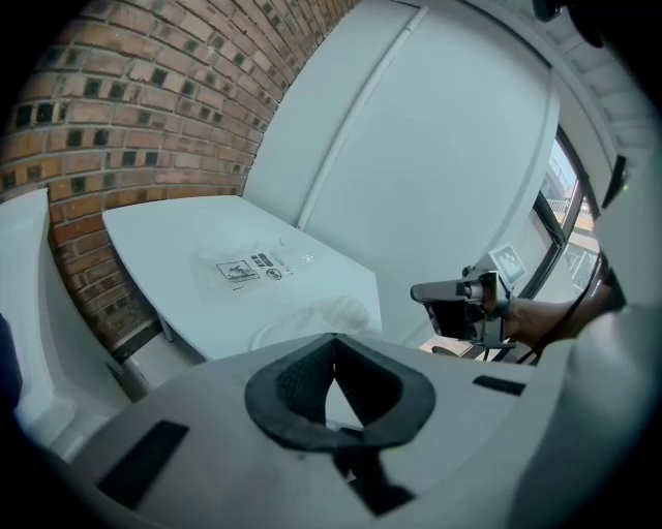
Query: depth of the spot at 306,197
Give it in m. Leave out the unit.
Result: 0.713
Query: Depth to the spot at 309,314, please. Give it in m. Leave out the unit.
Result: 0.318
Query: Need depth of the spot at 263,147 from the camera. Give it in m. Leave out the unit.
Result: 0.669
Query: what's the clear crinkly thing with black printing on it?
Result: a clear plastic bag
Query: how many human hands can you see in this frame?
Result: There's one hand visible, on the right.
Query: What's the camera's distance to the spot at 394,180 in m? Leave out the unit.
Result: 0.613
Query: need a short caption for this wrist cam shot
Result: Gripper view of a white table by a brick wall
